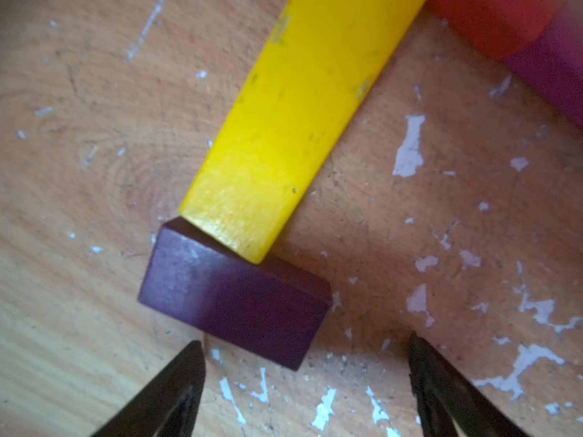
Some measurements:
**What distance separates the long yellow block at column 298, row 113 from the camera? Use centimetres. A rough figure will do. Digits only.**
7

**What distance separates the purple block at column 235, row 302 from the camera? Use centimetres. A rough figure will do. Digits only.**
8

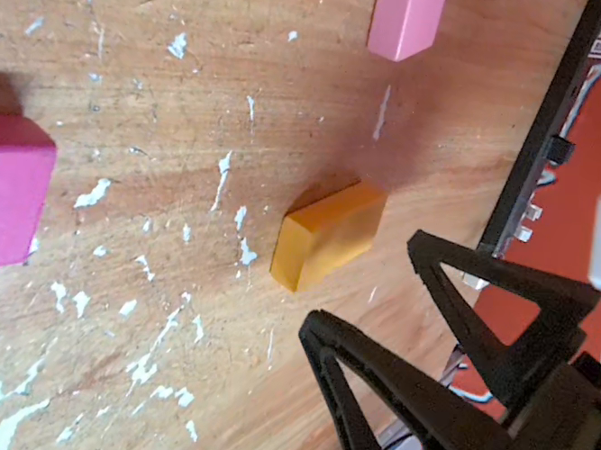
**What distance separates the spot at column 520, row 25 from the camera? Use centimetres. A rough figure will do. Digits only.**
37

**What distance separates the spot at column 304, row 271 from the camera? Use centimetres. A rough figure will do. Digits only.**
26

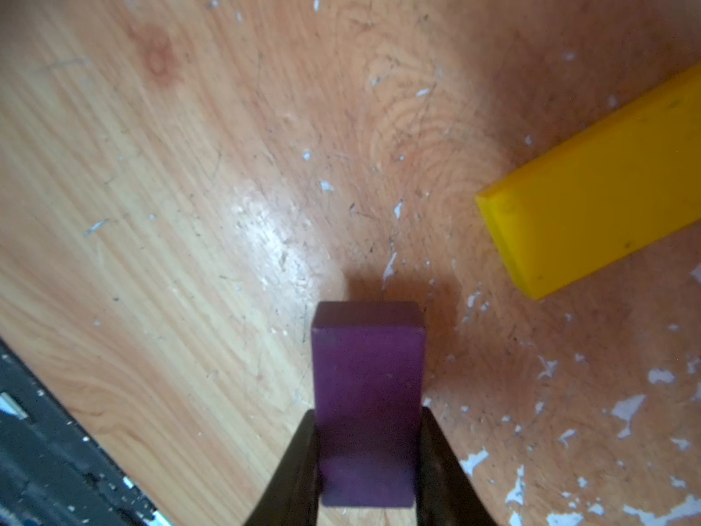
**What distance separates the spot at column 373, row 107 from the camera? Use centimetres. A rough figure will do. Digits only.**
8

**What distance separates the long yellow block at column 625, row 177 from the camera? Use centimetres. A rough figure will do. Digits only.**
7

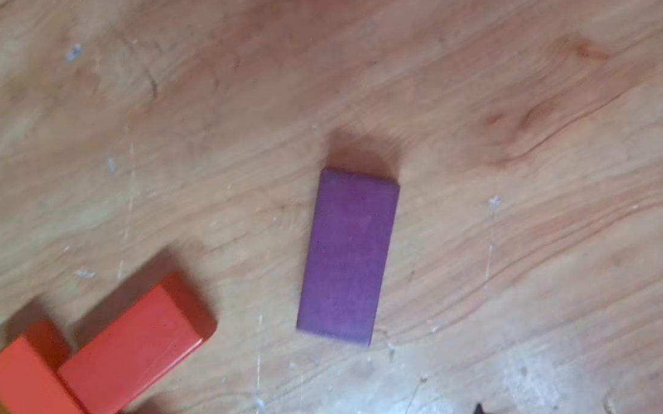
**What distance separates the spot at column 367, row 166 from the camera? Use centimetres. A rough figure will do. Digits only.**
16

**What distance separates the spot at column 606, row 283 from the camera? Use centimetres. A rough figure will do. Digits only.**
15

